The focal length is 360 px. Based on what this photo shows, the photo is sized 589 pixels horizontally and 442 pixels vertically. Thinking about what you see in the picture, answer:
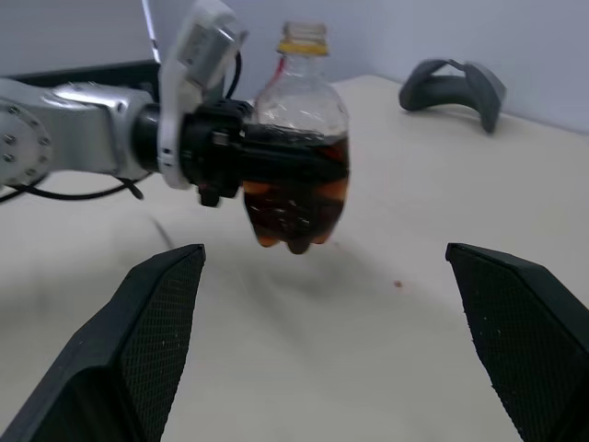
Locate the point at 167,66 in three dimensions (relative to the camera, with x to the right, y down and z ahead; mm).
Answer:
(-71, -93, 217)

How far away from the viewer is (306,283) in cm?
31.1

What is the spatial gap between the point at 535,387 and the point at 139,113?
0.256 meters

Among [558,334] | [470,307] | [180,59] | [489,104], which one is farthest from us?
[489,104]

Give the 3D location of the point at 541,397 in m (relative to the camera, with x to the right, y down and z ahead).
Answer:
(0.048, 0.033, 0.067)

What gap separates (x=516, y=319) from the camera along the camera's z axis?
0.073 metres

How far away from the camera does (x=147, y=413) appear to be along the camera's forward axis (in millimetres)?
66

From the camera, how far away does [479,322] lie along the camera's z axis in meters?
0.087

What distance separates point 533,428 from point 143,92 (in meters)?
0.277

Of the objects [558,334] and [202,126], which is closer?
[558,334]

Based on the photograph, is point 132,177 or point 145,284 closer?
point 145,284

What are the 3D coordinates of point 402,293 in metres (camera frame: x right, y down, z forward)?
(0.096, 0.060, 0.300)

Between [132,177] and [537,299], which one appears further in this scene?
[132,177]

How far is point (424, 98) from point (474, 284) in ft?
1.994

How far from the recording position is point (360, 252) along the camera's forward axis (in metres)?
0.338

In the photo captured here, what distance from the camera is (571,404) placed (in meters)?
0.060

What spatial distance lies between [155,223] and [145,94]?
151 millimetres

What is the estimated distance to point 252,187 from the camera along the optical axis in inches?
9.30

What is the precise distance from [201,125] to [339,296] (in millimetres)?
171

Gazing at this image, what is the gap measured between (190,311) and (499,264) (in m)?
0.074

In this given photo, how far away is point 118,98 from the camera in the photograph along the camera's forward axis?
244 mm

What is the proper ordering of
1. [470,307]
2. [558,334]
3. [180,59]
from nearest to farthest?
[558,334]
[470,307]
[180,59]

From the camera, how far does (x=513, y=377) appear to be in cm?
7.4
